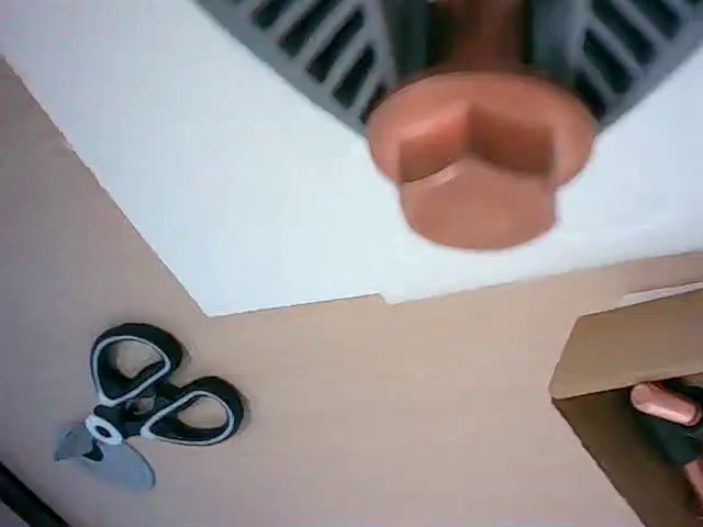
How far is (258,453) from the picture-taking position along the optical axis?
27.0 cm
